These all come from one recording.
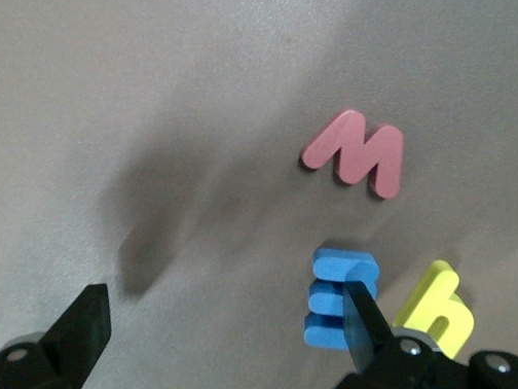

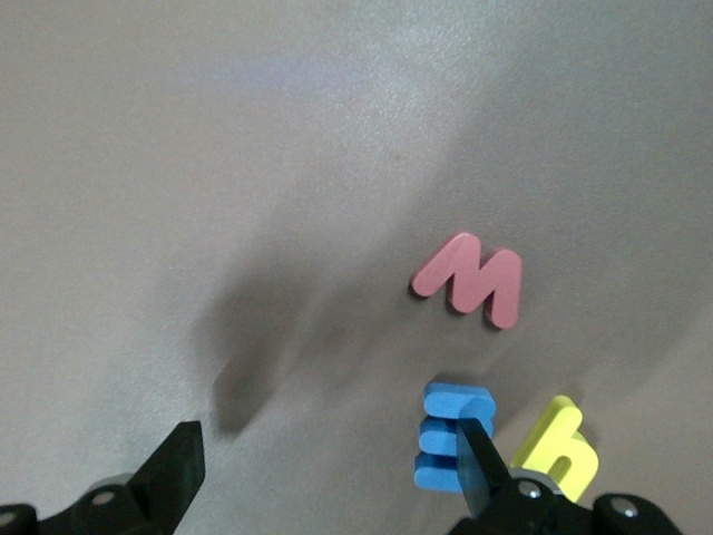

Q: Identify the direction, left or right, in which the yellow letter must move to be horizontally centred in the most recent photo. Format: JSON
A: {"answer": "left"}
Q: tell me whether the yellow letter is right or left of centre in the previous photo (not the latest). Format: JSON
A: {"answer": "right"}
